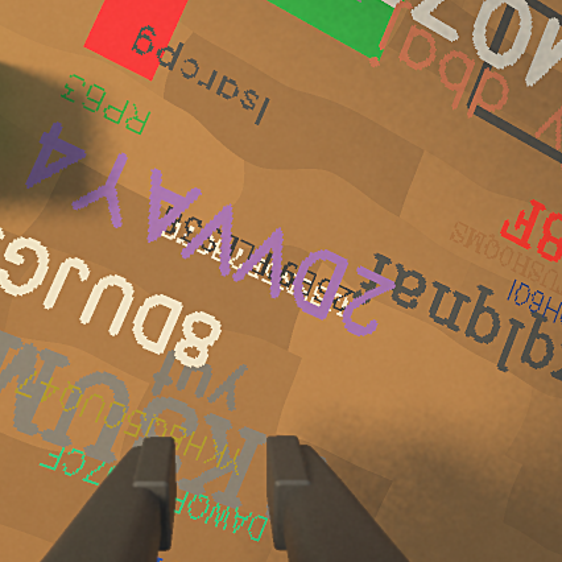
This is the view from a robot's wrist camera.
Q1. Quick check: fingertips to the spot at pixel (122, 356), along the approach axis, how far, in meters?
A1. Around 0.065 m forward.

Q2. How far must the fingertips go to be at the spot at pixel (281, 223), in meters?
A2. Approximately 0.093 m.

Q3. In this picture, how far from the camera is the spot at pixel (198, 315), in meters?
A3. 0.177 m, roughly.

Q4. How should I move, left or right, to get my gripper in line with the spot at pixel (122, 356)?
A4. Going by the photo, left.

Q5. how far to strafe and how far to raise or lower to aim at the spot at pixel (198, 315)
Measure in meters.
A5. 0.006 m left and 0.007 m up, roughly.

